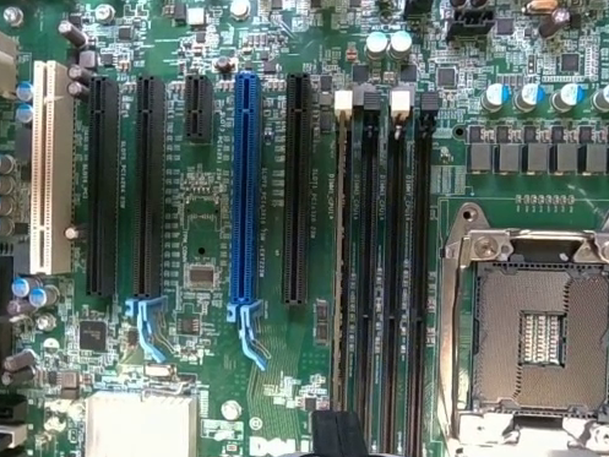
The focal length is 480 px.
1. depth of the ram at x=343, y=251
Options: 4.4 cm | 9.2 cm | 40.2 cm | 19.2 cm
19.2 cm
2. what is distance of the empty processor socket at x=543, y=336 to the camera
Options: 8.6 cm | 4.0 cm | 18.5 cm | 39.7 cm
18.5 cm
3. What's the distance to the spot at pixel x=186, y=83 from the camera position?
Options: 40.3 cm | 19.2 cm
19.2 cm
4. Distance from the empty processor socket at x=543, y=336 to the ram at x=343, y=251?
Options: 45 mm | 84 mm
84 mm
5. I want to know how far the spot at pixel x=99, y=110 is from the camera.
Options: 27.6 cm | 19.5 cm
19.5 cm
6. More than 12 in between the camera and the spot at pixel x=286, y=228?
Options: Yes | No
No
